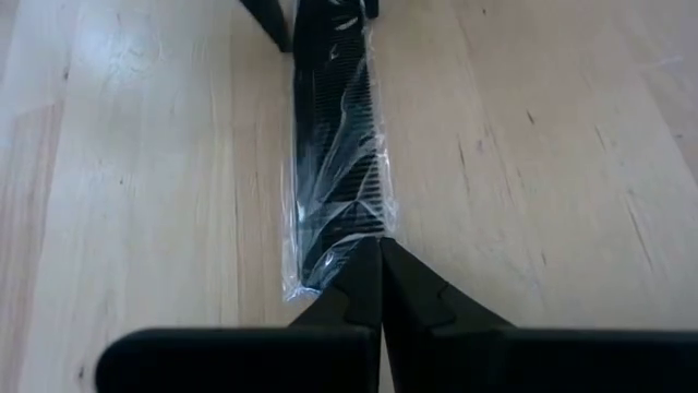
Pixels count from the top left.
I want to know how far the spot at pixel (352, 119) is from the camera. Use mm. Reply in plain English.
Looking through the camera, the spot at pixel (352, 119) is about 112 mm away.
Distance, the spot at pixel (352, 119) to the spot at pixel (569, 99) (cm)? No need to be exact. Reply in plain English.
The real-world distance between the spot at pixel (352, 119) and the spot at pixel (569, 99) is approximately 6 cm.
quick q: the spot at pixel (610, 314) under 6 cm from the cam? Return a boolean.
false
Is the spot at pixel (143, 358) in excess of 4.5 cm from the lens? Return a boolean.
false
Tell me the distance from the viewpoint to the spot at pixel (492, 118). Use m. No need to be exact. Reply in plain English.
The spot at pixel (492, 118) lies at roughly 0.10 m from the camera.
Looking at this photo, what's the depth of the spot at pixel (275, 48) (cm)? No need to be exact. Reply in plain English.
From the viewpoint of this photo, the spot at pixel (275, 48) is 13 cm away.
